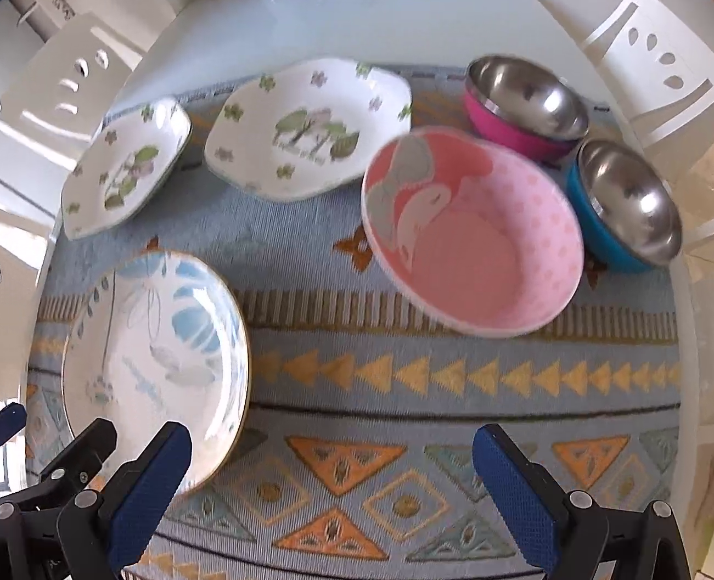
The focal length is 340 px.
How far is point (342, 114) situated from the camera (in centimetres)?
32.0

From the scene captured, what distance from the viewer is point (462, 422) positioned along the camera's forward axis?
0.23m

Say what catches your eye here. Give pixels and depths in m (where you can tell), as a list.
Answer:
- blue bowl (622, 204)
- white table (325, 18)
- pink bowl (473, 232): 0.261 m
- patterned mat (380, 468): 0.219 m
- magenta bowl (523, 100): 0.275 m

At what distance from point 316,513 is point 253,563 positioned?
0.08 meters

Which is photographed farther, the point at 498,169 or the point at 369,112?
the point at 369,112

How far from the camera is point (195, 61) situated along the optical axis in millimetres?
416

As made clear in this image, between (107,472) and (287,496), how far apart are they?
0.17m

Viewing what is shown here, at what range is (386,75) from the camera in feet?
0.97

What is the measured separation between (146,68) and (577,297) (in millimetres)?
752

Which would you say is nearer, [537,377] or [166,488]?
[166,488]

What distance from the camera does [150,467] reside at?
0.07 m

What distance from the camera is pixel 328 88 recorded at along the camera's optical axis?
32.9 centimetres

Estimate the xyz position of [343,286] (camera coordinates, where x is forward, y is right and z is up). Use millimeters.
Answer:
(269, -11, 3)

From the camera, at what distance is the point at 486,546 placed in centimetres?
18.8

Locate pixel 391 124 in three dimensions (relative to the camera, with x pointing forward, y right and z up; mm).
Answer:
(290, 34, 157)

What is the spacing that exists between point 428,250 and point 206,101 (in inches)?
14.13

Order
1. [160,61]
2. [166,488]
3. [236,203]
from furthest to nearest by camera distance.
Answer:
[160,61], [236,203], [166,488]

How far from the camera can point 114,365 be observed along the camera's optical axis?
0.25 m
